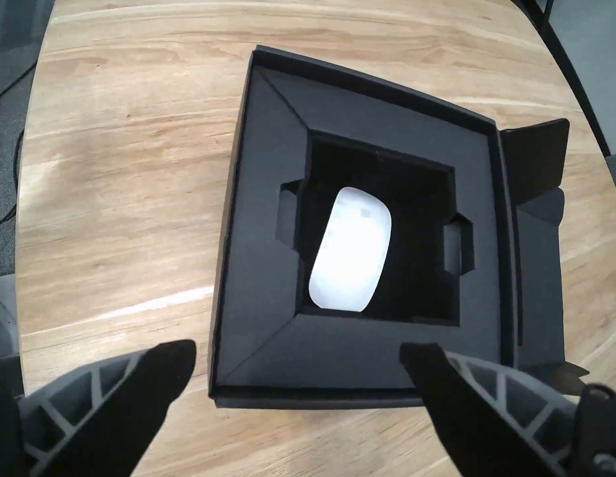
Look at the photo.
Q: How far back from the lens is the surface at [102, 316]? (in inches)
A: 10.8 inches.
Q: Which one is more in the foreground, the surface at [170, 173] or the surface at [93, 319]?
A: The surface at [93, 319].
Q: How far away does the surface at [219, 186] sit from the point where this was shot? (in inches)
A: 13.3 inches.
